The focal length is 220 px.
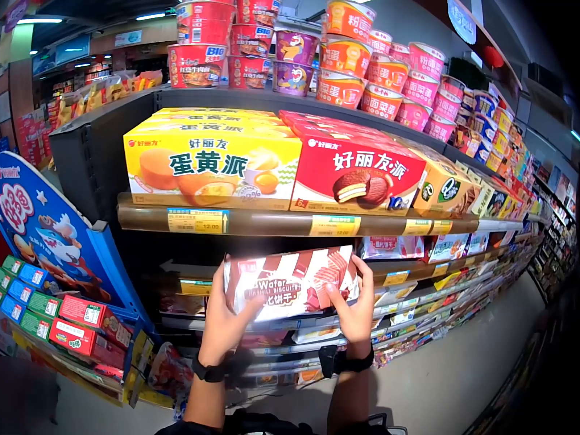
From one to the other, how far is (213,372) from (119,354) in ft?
0.566

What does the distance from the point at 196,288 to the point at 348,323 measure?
0.950 ft

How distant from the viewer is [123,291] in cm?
28.2

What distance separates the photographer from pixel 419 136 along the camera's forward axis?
63.6 centimetres

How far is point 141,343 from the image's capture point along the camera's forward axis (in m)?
0.326

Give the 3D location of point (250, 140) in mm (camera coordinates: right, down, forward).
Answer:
(-46, -92, 253)

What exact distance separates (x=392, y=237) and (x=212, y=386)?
0.525 m

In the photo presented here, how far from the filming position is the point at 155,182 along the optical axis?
0.835 feet

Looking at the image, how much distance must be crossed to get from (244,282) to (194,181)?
17.2 centimetres

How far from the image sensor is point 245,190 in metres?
0.292

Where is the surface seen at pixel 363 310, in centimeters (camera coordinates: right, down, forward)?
(12.9, 15.5, 34.0)

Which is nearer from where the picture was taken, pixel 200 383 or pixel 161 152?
pixel 161 152

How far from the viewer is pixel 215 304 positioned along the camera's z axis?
0.305m

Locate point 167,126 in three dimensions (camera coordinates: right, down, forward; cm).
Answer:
(-15.3, -11.8, 23.7)

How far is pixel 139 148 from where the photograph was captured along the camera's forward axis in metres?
0.220

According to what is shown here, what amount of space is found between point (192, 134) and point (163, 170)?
62 millimetres

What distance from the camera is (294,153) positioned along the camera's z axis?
0.908ft

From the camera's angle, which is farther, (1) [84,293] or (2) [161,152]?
(1) [84,293]

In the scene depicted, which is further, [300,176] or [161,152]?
[300,176]

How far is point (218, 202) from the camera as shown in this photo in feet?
0.965

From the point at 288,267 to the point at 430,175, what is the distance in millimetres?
338
